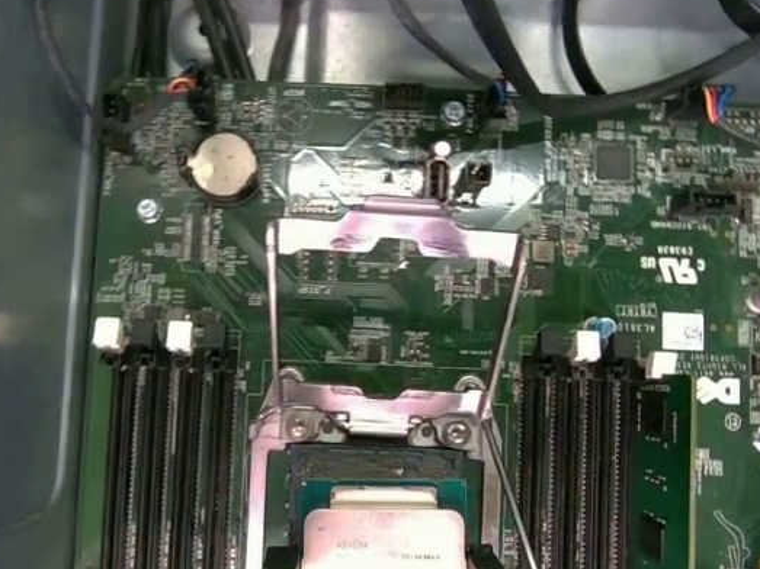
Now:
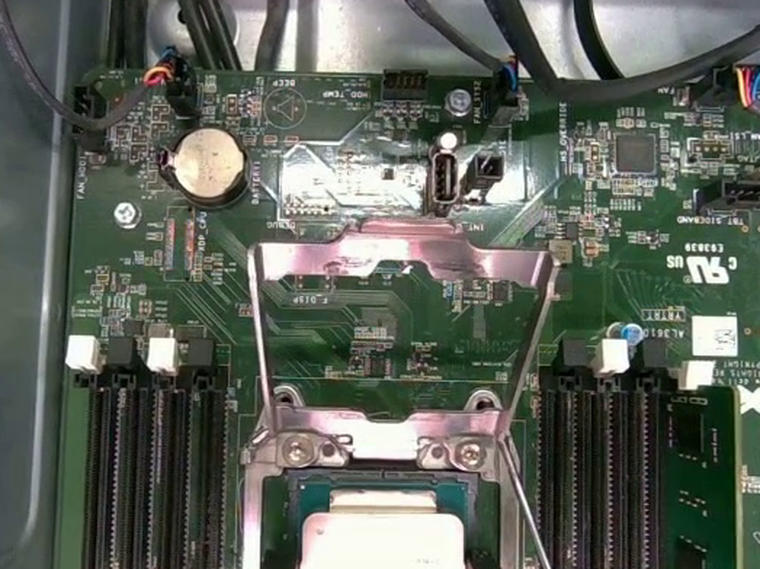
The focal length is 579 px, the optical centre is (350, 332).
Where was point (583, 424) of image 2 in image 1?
[560, 409]
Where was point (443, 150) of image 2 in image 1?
[437, 157]
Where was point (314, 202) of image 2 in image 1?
[319, 202]
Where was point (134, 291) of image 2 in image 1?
[154, 279]
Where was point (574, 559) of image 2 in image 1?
[549, 532]
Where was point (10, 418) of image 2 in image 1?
[43, 391]
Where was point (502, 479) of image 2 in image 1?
[485, 457]
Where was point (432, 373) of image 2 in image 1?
[423, 360]
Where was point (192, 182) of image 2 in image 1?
[209, 181]
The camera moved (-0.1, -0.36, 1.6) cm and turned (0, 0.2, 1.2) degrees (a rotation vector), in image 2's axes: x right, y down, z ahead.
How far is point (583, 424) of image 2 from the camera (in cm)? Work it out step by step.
Same point in image 1: (560, 409)
Lens distortion: small
Without the rotation = (560, 409) rotated by (0, -0.2, -1.2) degrees = (559, 405)
Parallax in x = 559 - 583 = -24 px
Pixels from centre = 559 - 350 = 209 px
Depth = (focal length * move right - pixels from centre * move ahead) / parallax = (579 * (-0.1) - 209 * 1.6) / (-24) = (-57.9 - 334.4) / (-24) = -392.3 / (-24) = 16.3 cm
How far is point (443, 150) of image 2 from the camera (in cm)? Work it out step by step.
Same point in image 1: (437, 157)
Lens distortion: small
Without the rotation = (437, 157) rotated by (0, -0.2, -1.2) degrees = (431, 155)
Parallax in x = 431 - 443 = -12 px
Pixels from centre = 431 - 350 = 81 px
Depth = (focal length * move right - pixels from centre * move ahead) / parallax = (579 * (-0.1) - 81 * 1.6) / (-12) = (-57.9 - 129.6) / (-12) = -187.5 / (-12) = 15.6 cm
